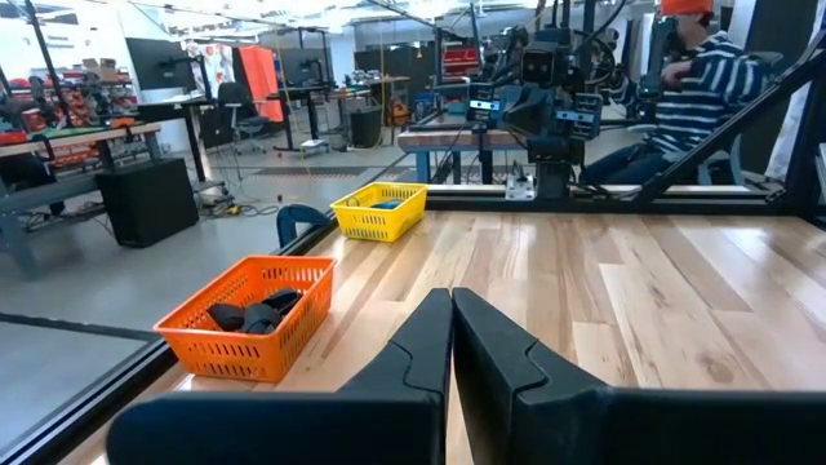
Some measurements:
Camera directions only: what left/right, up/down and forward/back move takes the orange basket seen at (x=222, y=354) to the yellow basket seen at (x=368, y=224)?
Right by 8.8 cm, up by 11.6 cm and forward by 29.6 cm
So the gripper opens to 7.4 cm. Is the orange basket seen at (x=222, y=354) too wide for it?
Yes
